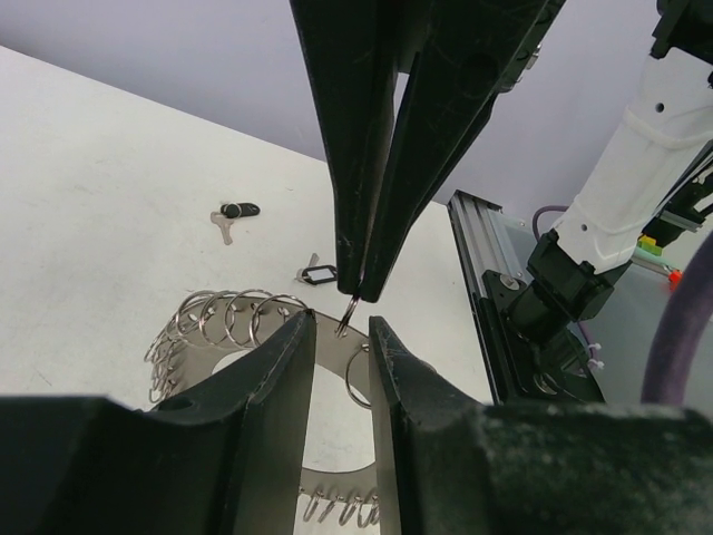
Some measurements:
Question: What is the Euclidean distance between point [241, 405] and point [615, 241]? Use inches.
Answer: 16.9 inches

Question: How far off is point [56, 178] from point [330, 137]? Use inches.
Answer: 17.5 inches

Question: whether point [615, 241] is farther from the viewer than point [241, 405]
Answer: Yep

